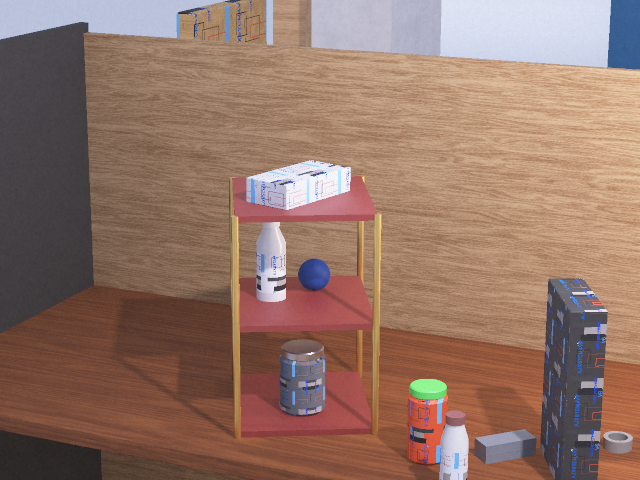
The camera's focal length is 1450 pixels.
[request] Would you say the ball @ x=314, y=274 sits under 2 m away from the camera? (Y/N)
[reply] N
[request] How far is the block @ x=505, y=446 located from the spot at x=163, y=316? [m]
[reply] 0.95 m
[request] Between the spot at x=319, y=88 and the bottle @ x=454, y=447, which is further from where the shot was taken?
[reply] The spot at x=319, y=88
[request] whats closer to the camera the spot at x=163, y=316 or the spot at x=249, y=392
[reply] The spot at x=249, y=392
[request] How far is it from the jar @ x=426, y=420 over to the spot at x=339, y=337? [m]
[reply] 0.63 m
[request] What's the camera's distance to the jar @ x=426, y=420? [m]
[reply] 2.30 m
